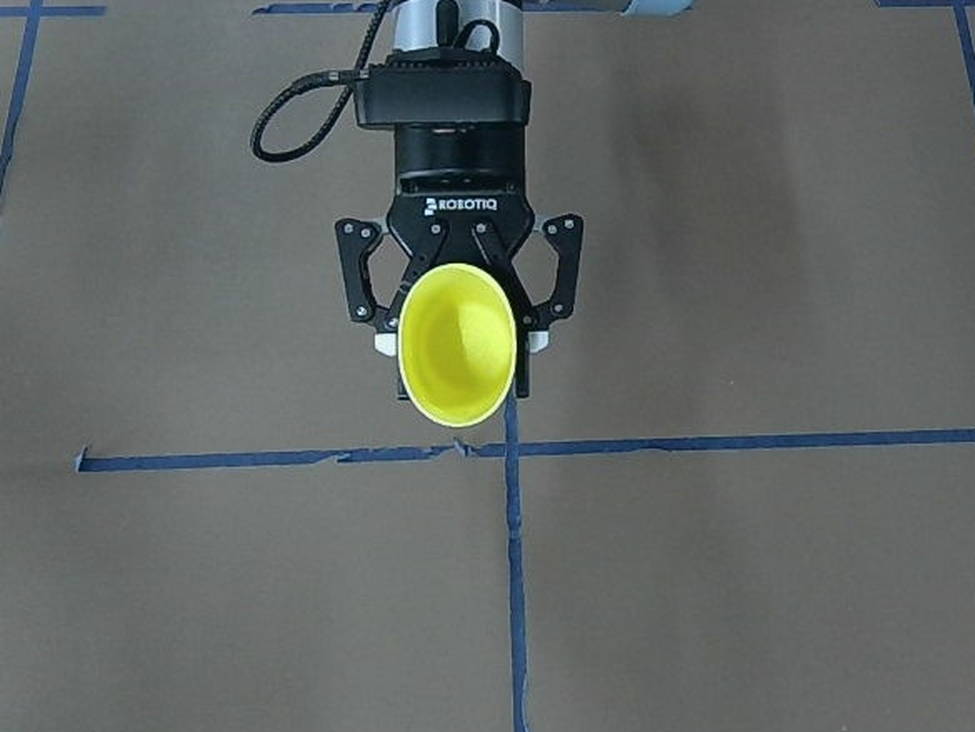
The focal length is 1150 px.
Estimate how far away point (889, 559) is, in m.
0.813
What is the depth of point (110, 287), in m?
0.877
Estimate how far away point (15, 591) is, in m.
0.781
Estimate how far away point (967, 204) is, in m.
0.934
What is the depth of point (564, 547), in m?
0.808
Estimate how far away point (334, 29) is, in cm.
97.7
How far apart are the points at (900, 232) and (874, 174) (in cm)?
5.7
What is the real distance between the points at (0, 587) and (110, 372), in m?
0.164
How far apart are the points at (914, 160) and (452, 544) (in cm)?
48.7
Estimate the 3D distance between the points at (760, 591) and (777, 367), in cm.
17.0
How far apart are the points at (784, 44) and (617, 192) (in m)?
0.212
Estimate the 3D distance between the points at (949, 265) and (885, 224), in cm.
5.9
